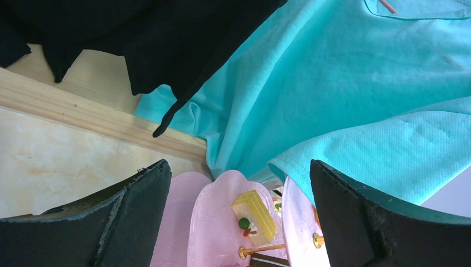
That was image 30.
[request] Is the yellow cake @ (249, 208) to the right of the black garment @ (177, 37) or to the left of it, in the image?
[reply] Right.
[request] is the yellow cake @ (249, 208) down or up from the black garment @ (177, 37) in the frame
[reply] Down.
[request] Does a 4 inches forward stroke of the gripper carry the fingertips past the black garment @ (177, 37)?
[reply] No.
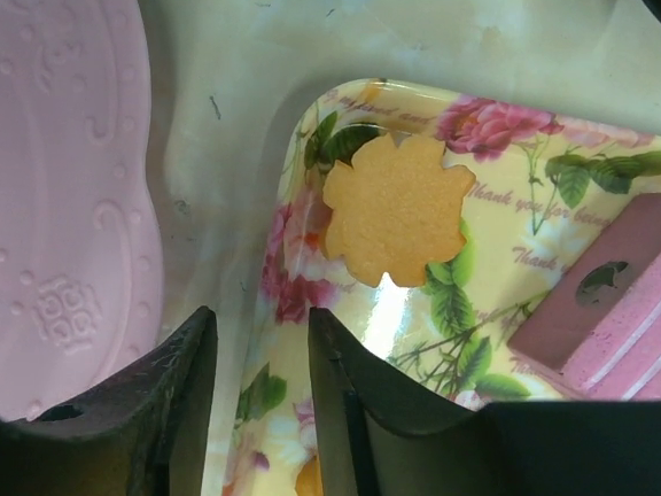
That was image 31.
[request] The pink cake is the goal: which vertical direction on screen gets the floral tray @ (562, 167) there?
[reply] Down.
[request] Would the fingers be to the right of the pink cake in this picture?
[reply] No.
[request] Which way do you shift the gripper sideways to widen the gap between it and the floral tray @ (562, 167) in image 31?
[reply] Left.
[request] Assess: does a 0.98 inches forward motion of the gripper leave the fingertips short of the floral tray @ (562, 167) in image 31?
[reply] Yes.
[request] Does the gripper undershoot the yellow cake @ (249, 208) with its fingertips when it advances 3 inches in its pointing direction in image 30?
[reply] No.
